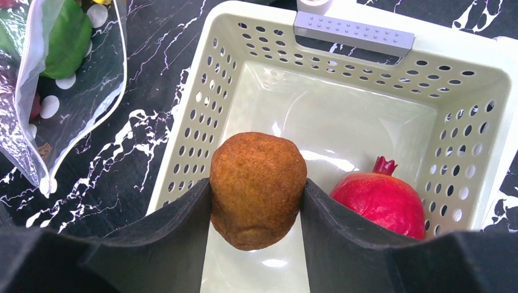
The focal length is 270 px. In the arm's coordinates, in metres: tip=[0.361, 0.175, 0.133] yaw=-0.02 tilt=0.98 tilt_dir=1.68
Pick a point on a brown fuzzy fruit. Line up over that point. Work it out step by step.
Brown fuzzy fruit: pixel (258, 177)
Where the gripper would land: (245, 180)
Offset right in the image ≈ 0.011 m
Offset up in the image ≈ 0.002 m
Image right, in the arm's axes = (cos(yaw), sin(yaw)) = (cos(-0.02), sin(-0.02)) = (1.000, -0.020)
Image up, in the arm's axes = (-sin(yaw), cos(yaw)) = (0.020, 1.000)
Move = offset right · image right + offset up · image up = 0.011 · (1.000, -0.020) + 0.002 · (0.020, 1.000) = (0.011, 0.002) m
New position = tip + move = (0.361, 0.175) + (0.011, 0.002) = (0.372, 0.177) m
Distance to move = √(0.011² + 0.002²) = 0.011 m
Lined up before moving (within 0.02 m)? 0.011 < 0.02, so yes
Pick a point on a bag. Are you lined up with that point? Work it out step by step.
Bag: pixel (36, 122)
Where the gripper would land: (245, 180)
Offset right in the image ≈ -0.286 m
Offset up in the image ≈ 0.067 m
Image right, in the arm's axes = (cos(yaw), sin(yaw)) = (cos(-0.02), sin(-0.02)) = (1.000, -0.020)
Image up, in the arm's axes = (-sin(yaw), cos(yaw)) = (0.020, 1.000)
Move = offset right · image right + offset up · image up = -0.286 · (1.000, -0.020) + 0.067 · (0.020, 1.000) = (-0.285, 0.073) m
New position = tip + move = (0.361, 0.175) + (-0.285, 0.073) = (0.076, 0.248) m
Distance to move = √((-0.285)² + 0.073²) = 0.294 m
Lined up (within 0.02 m)? 0.294 ≥ 0.02, so no
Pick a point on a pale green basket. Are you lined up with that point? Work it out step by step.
Pale green basket: pixel (353, 33)
Where the gripper would land: (245, 180)
Offset right in the image ≈ 0.068 m
Offset up in the image ≈ 0.097 m
Image right, in the arm's axes = (cos(yaw), sin(yaw)) = (cos(-0.02), sin(-0.02)) = (1.000, -0.020)
Image up, in the arm's axes = (-sin(yaw), cos(yaw)) = (0.020, 1.000)
Move = offset right · image right + offset up · image up = 0.068 · (1.000, -0.020) + 0.097 · (0.020, 1.000) = (0.070, 0.096) m
New position = tip + move = (0.361, 0.175) + (0.070, 0.096) = (0.431, 0.271) m
Distance to move = √(0.070² + 0.096²) = 0.119 m
Lined up (within 0.02 m)? 0.119 ≥ 0.02, so no
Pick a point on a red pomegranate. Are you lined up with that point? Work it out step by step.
Red pomegranate: pixel (379, 201)
Where the gripper would land: (245, 180)
Offset right in the image ≈ 0.082 m
Offset up in the image ≈ -0.015 m
Image right, in the arm's axes = (cos(yaw), sin(yaw)) = (cos(-0.02), sin(-0.02)) = (1.000, -0.020)
Image up, in the arm's axes = (-sin(yaw), cos(yaw)) = (0.020, 1.000)
Move = offset right · image right + offset up · image up = 0.082 · (1.000, -0.020) + (-0.015) · (0.020, 1.000) = (0.082, -0.017) m
New position = tip + move = (0.361, 0.175) + (0.082, -0.017) = (0.443, 0.158) m
Distance to move = √(0.082² + (-0.017)²) = 0.084 m
Lined up (within 0.02 m)? 0.084 ≥ 0.02, so no
